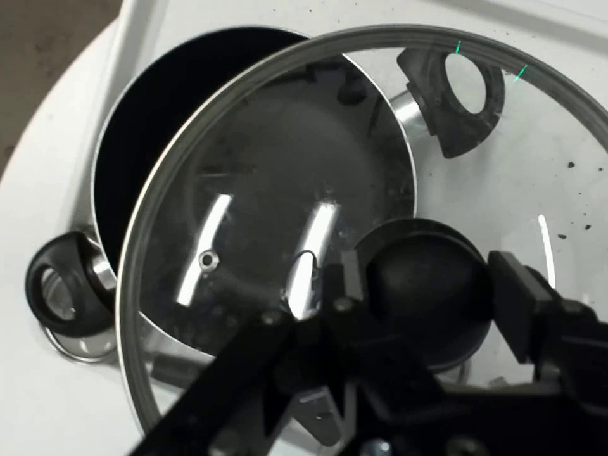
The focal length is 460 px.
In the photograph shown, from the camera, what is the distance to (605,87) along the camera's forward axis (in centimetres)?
38.4

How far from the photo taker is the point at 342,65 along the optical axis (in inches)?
9.10

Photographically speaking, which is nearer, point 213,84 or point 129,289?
point 129,289

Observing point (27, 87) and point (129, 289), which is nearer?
point (129, 289)

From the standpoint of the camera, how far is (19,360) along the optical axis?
1.745 ft

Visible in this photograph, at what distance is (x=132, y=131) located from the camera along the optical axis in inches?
15.22

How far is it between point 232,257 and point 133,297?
4.8 centimetres

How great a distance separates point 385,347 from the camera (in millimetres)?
100

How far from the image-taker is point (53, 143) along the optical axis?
498mm

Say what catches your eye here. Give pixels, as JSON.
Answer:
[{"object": "round clear glass lid", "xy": [390, 184]}]

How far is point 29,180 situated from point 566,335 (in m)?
0.535

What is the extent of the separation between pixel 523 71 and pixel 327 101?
96mm

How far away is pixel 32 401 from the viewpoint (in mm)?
533

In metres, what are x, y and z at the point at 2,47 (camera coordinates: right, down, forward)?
(-0.799, -0.482, 1.306)

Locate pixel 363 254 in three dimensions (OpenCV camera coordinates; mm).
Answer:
(23, 10, 174)

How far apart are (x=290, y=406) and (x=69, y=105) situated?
46.9 centimetres

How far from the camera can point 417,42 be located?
22.6cm

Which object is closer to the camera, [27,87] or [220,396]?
[220,396]
